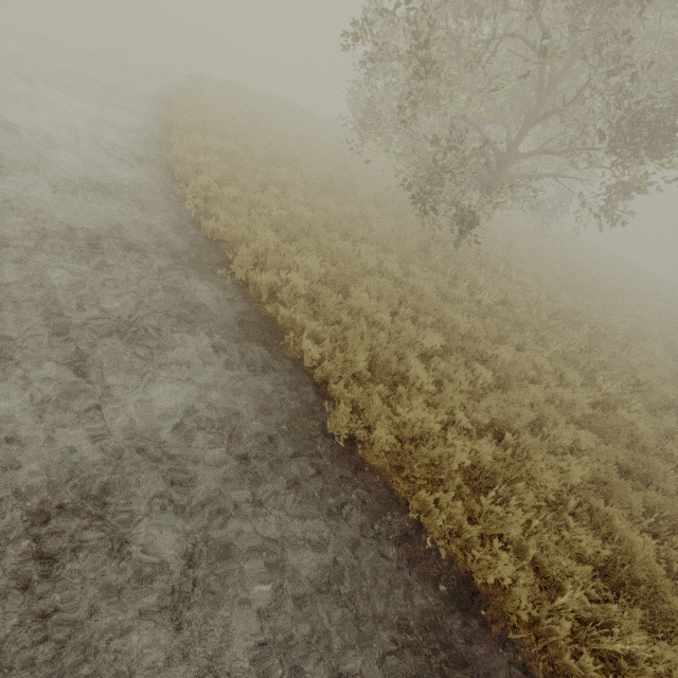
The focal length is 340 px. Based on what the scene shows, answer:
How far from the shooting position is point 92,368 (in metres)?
4.04

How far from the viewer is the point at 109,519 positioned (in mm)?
3035

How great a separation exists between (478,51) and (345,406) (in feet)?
27.6

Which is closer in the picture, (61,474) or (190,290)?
(61,474)

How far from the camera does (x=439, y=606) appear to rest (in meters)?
3.50

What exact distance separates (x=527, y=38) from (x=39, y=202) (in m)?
12.0

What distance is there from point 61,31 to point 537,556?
92.0 ft

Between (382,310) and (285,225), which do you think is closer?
(382,310)

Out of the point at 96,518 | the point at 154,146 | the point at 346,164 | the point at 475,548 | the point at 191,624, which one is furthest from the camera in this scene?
the point at 346,164

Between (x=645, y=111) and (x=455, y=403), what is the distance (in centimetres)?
721

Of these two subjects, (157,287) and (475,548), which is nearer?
(475,548)

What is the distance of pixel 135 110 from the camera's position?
11.8 meters

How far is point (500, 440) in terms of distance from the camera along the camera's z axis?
19.3 ft

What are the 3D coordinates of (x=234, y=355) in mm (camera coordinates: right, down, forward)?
(-1549, 244, 5031)

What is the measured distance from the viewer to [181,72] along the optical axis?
2084 cm

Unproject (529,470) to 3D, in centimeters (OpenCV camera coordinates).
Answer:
(274, 190, 489)

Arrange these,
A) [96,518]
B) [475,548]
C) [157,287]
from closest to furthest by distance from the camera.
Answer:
[96,518], [475,548], [157,287]

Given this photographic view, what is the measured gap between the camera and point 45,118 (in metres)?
8.70

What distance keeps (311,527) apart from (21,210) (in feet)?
22.3

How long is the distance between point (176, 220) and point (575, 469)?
338 inches

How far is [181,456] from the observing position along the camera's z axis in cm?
367

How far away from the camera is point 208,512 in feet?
11.1

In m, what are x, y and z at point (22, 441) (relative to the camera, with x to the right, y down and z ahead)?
(-3.00, 0.97, 3.22)
